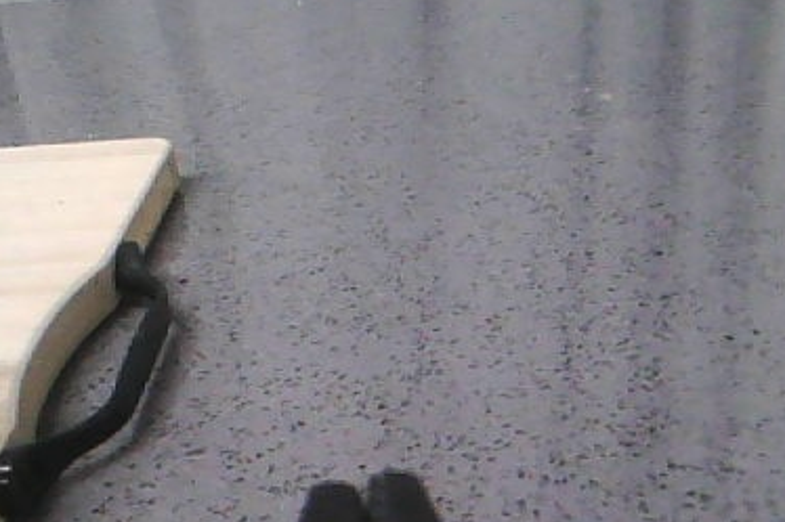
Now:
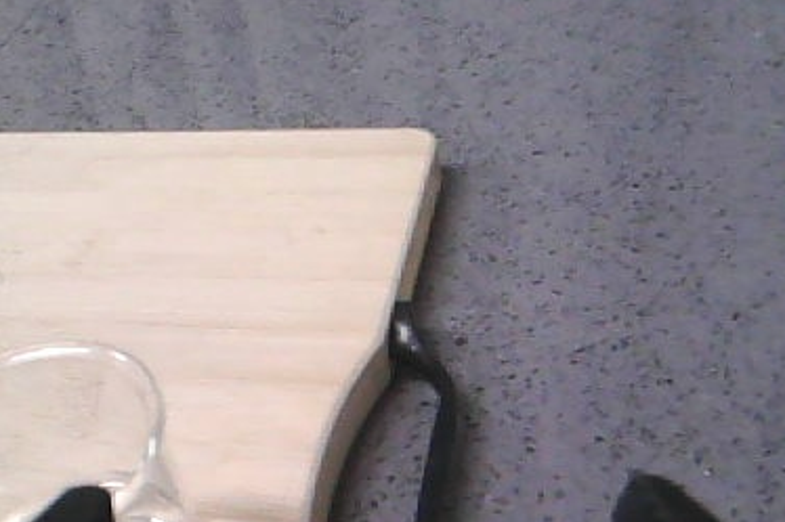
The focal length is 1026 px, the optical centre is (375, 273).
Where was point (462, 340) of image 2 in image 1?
[185, 280]
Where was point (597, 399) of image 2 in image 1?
[294, 304]
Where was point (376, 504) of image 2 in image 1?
[95, 386]
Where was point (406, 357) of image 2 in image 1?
[132, 284]
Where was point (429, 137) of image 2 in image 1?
[166, 143]
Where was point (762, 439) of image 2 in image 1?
[420, 314]
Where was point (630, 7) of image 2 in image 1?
[352, 74]
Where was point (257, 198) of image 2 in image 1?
[5, 188]
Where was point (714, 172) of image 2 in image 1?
[405, 166]
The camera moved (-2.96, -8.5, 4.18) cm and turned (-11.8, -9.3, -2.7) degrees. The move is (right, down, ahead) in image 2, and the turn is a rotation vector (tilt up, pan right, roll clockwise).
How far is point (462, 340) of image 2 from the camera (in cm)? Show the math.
Same point in image 1: (185, 280)
Lens distortion: small
Without the rotation = (185, 280) rotated by (11.8, 9.3, 2.7) degrees = (357, 62)
Parallax in y = 62 - 340 = -278 px
Pixels from centre = 62 - 273 = -211 px
Depth = (focal length × move down - pixels from centre × move ahead) / parallax = (1026 × (-8.5) - (-211) × 4.18) / (-278) = (-8721 - (-881.98)) / (-278) = -7839.02 / (-278) = 28.2 cm
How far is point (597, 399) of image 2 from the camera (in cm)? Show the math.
Same point in image 1: (294, 304)
Lens distortion: small
Without the rotation = (294, 304) rotated by (11.8, 9.3, 2.7) degrees = (465, 90)
Parallax in y = 90 - 399 = -309 px
Pixels from centre = 90 - 273 = -183 px
Depth = (focal length × move down - pixels from centre × move ahead) / parallax = (1026 × (-8.5) - (-183) × 4.18) / (-309) = (-8721 - (-764.94)) / (-309) = -7956.06 / (-309) = 25.7 cm
